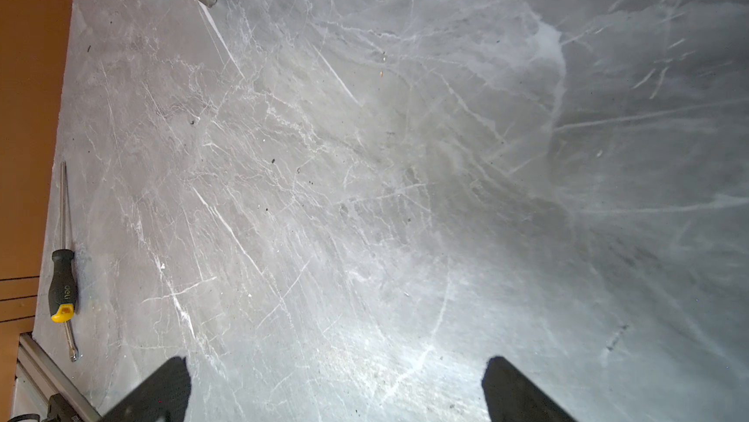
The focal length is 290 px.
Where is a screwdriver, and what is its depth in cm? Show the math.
Position in the image: (64, 286)
Endpoints: (61, 162), (63, 324)
Span in pixels = √((63 - 61)² + (324 - 162)²) = 162 px
Physical span ≈ 25.4 cm
Depth = focal length · physical span / span in pixels = 290 · 25.4 / 162 = 45.5 cm
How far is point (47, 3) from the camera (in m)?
0.530
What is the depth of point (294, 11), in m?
0.241
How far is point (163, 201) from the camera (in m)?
0.326
